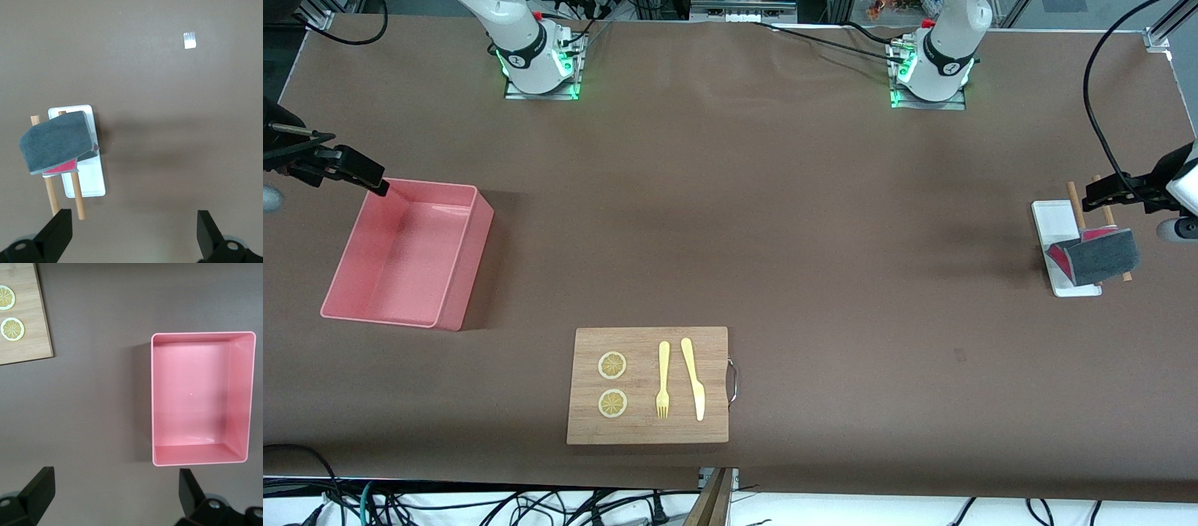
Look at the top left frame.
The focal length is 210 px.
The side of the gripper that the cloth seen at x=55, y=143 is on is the left.
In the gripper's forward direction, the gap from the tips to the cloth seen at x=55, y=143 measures 230 millimetres.
